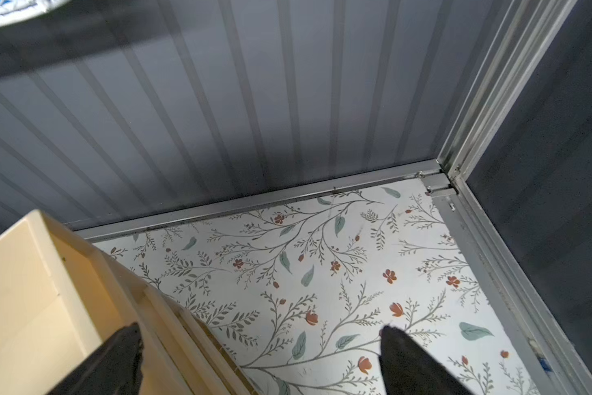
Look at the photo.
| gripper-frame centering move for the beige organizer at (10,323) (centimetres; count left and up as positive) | (+16, -6) |
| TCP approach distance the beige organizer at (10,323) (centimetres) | 5 |
